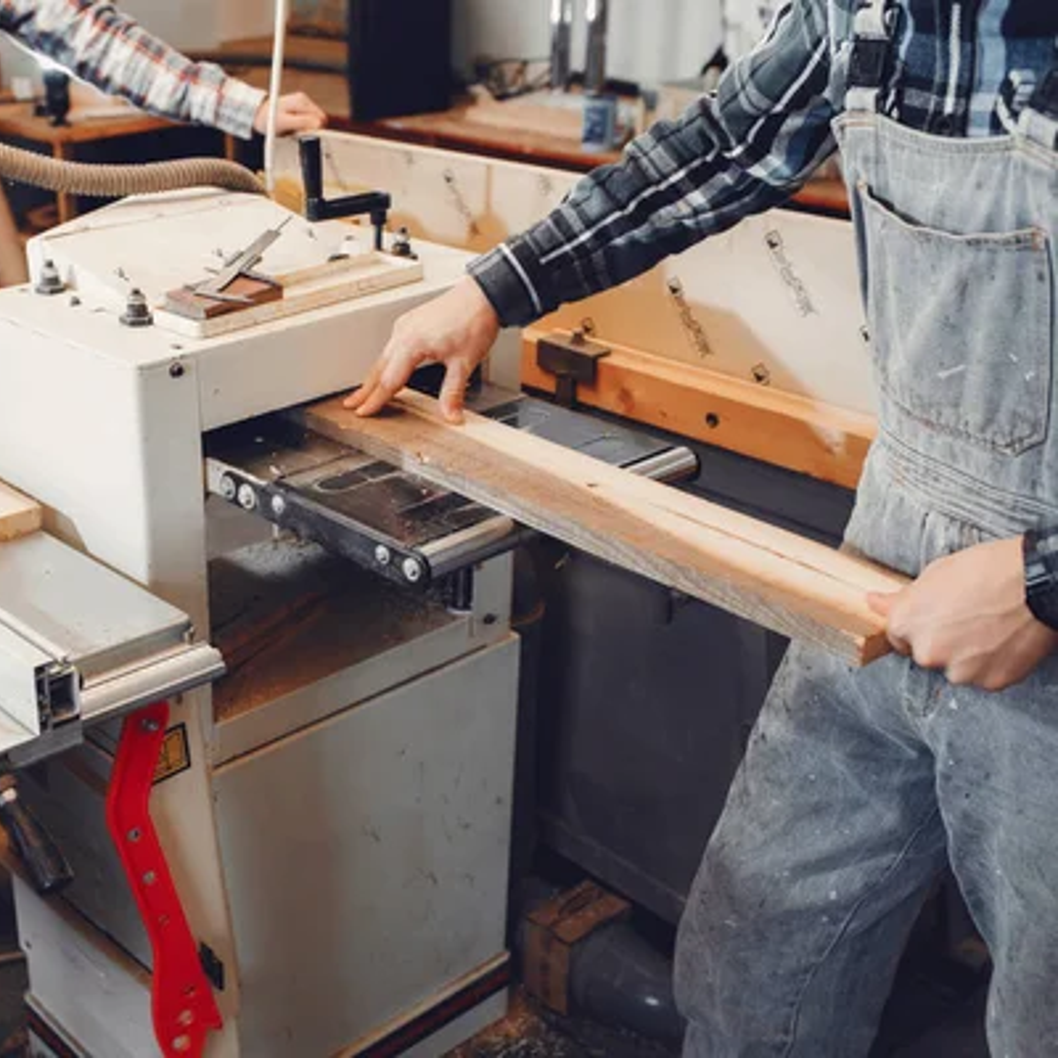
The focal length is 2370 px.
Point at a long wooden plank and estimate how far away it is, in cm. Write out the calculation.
Position in the image: (630, 525)
Edge pixels: (324, 403), (884, 630)
Size in the image = sqrt((884 - 324)^2 + (630 - 403)^2) = 604 px
True size: about 69.3 cm
Depth = focal length * true size / size in the image = 2370 * 69.3 / 604 = 271.9 cm
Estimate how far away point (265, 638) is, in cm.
335.8
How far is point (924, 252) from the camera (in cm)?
263.2
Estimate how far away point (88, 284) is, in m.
3.129
